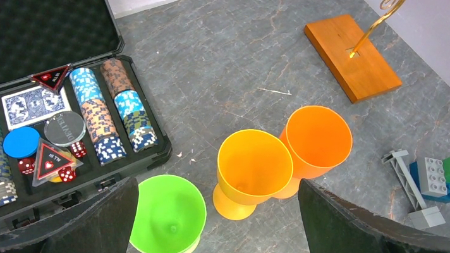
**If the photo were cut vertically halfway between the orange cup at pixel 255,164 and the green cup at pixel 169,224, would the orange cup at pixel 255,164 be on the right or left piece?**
right

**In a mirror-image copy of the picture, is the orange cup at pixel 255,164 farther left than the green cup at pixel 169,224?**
yes

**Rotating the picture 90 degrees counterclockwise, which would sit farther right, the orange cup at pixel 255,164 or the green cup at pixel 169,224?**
the green cup

